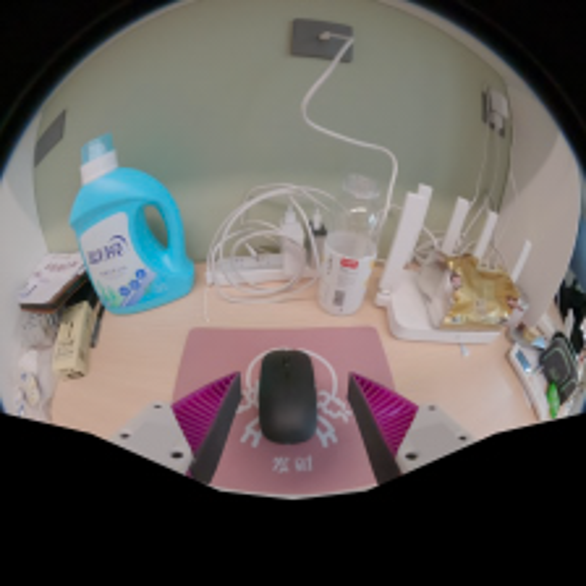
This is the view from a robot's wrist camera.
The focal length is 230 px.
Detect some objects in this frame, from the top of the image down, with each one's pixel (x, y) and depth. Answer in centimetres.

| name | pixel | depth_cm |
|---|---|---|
| white coiled cable | [234, 231] | 36.7 |
| white power adapter | [291, 234] | 30.9 |
| clear plastic bottle | [351, 239] | 25.1 |
| white power strip | [262, 268] | 35.4 |
| blue detergent bottle | [129, 270] | 25.6 |
| white wifi router | [404, 302] | 29.9 |
| black computer mouse | [286, 380] | 21.3 |
| pink mouse pad | [336, 461] | 17.7 |

